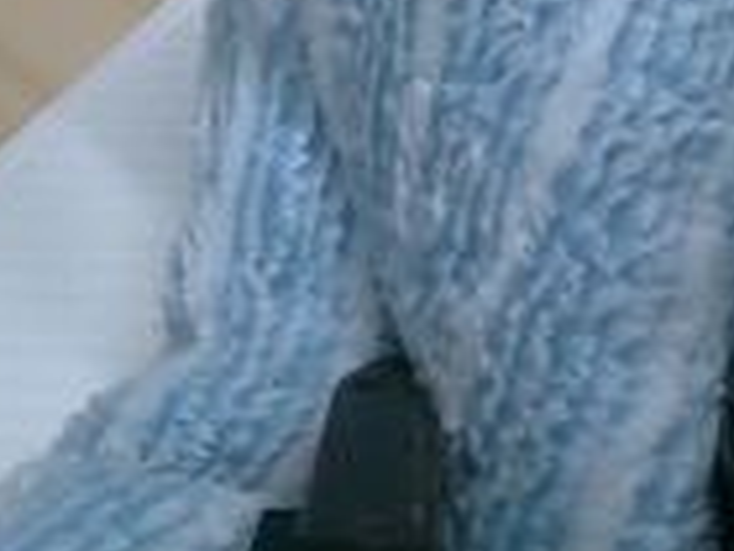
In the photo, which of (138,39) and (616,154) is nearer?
(616,154)

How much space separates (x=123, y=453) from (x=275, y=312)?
1.8 cm

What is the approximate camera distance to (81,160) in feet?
0.559

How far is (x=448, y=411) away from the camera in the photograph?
0.273 feet

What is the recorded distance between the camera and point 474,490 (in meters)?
0.080

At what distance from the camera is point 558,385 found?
0.080 m

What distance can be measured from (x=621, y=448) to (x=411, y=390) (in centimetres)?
1.7

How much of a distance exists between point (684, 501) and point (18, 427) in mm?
94

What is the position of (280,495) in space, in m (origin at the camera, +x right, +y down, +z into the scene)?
(-0.007, 0.018, 0.092)

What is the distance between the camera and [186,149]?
0.169 meters

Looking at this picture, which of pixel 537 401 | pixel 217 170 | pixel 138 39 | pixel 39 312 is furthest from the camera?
pixel 138 39

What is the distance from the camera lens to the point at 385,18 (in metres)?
0.090

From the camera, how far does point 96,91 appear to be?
0.178m

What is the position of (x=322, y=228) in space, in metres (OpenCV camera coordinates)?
(-0.004, -0.004, 0.100)

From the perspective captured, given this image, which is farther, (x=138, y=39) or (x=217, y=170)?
(x=138, y=39)

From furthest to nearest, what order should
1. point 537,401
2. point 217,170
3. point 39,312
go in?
point 39,312 → point 217,170 → point 537,401

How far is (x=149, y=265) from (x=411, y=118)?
0.255 feet

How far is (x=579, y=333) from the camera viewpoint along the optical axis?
0.080m

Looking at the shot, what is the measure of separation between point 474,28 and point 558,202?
0.049 ft

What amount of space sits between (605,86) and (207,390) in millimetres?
42

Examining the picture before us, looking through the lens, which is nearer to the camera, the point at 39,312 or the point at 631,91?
the point at 631,91

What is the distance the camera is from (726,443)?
0.079 metres

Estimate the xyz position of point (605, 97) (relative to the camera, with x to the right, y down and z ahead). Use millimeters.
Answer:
(17, -13, 82)
